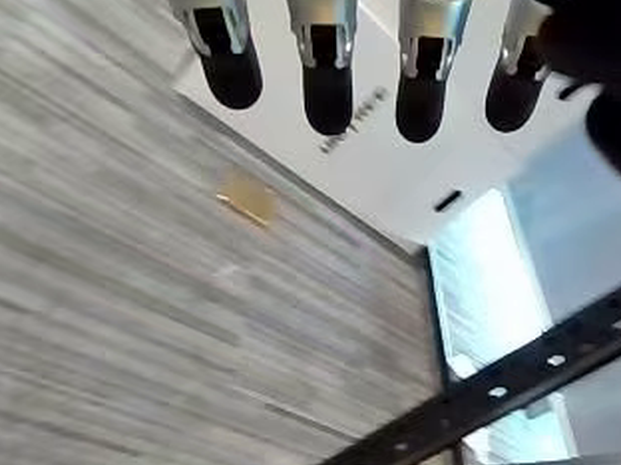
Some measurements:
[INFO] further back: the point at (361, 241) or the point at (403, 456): point at (361, 241)
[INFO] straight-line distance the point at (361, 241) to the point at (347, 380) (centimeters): 34.3
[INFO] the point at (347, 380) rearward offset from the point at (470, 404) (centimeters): 48.7
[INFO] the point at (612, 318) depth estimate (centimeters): 44.7
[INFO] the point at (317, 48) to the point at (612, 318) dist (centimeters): 38.0
